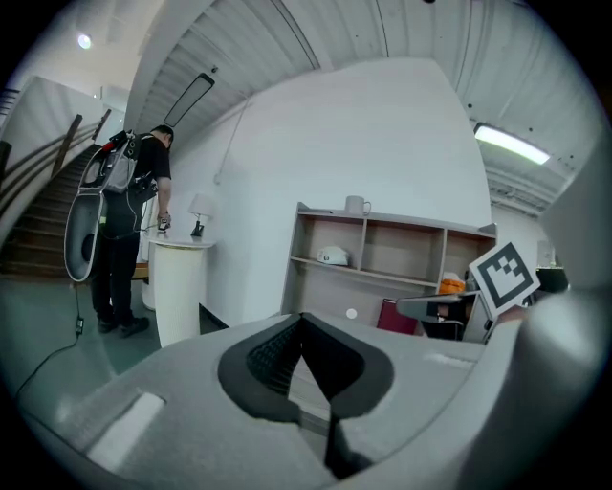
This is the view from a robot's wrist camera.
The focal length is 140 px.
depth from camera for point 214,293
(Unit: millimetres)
about 1109 millimetres

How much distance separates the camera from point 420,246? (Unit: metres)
about 0.547 metres

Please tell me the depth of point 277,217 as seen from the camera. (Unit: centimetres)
about 88.3 centimetres

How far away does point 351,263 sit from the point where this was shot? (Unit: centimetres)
about 67.3 centimetres

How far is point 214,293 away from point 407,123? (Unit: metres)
about 1.866 metres

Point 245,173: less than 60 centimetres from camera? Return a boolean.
false

